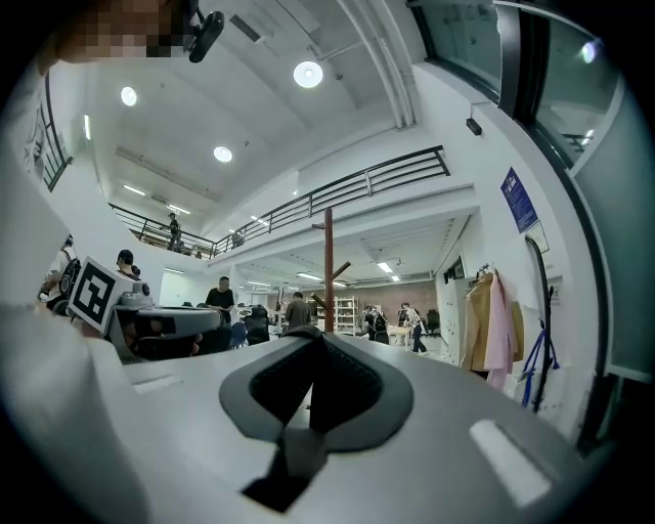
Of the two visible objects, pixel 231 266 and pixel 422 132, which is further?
pixel 231 266

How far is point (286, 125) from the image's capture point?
3.59 metres

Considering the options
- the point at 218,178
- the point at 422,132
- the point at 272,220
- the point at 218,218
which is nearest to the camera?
the point at 422,132

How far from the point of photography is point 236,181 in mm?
5406

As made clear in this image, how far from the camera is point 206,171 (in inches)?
183.44

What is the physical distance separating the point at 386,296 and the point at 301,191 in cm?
575.2

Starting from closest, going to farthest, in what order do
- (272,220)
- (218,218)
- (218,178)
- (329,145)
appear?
(329,145), (272,220), (218,178), (218,218)

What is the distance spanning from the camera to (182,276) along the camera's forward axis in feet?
17.13

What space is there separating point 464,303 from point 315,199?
327.2cm

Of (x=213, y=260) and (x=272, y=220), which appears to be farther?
(x=213, y=260)

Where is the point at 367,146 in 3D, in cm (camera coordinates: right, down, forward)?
(96.1, -251.7, 296.4)

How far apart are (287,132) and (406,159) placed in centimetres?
361.5

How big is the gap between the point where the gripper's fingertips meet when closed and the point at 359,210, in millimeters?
2359

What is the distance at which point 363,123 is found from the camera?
291.2 centimetres

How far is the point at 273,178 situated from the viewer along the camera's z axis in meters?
4.24

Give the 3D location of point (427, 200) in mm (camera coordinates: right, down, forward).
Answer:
(1397, -805, 1816)

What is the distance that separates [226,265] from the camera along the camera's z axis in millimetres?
4425

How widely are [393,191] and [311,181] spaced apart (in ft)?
7.50

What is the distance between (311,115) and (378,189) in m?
3.18

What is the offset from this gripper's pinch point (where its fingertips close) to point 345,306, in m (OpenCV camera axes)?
(0.873, 1.986, 6.300)

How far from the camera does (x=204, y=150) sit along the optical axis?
3.85m

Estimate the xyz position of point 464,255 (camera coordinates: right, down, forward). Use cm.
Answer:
(266.1, -6.7, 237.5)

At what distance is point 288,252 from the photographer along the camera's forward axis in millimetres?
3153

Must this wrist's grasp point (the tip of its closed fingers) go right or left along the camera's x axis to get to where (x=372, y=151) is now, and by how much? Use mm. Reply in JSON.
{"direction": "right", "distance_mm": 1014}

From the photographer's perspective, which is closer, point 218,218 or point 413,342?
point 413,342

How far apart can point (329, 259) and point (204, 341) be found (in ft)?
5.90

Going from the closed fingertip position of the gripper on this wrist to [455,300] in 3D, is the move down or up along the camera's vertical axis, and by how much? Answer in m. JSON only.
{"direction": "down", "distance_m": 0.542}
